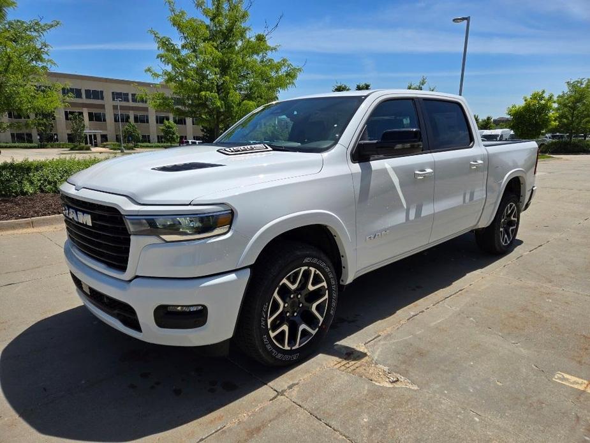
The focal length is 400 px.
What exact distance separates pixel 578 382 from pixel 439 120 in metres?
2.60

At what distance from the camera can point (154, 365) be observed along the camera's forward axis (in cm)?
295

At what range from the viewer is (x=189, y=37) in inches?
397

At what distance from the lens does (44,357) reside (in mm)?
3068

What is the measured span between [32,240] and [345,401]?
226 inches

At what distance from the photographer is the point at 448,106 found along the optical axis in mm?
4375

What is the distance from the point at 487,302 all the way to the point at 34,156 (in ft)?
135

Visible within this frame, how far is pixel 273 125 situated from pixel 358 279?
2.02m

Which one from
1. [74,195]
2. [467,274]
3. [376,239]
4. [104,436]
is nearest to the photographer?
[104,436]

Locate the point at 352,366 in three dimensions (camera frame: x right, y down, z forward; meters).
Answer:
(0.41, 1.04, 2.90)

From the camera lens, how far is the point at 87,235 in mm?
2730

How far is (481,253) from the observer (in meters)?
5.55

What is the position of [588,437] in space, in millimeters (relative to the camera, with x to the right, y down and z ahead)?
(1604, 1180, 2207)

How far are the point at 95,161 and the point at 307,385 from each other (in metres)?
11.1

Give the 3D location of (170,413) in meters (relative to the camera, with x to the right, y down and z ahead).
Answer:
(-0.75, 1.16, 2.43)

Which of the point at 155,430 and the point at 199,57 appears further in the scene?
the point at 199,57

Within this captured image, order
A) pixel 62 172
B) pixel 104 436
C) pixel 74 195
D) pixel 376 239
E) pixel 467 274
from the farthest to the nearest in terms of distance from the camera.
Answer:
pixel 62 172
pixel 467 274
pixel 376 239
pixel 74 195
pixel 104 436

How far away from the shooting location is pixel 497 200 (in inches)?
191

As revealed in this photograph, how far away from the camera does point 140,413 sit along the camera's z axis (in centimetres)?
244

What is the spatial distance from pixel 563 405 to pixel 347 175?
6.53 ft

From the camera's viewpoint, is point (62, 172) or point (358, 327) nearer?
point (358, 327)

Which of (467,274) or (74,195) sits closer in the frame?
(74,195)

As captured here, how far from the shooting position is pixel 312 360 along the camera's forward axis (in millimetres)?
2988
